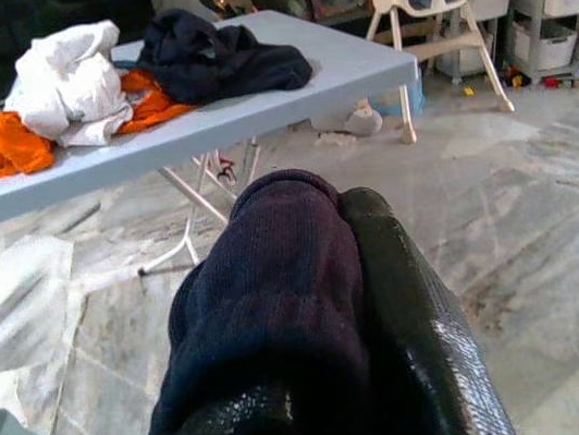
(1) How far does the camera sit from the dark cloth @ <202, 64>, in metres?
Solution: 0.753 metres.
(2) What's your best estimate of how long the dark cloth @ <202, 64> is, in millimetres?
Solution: 304 millimetres.
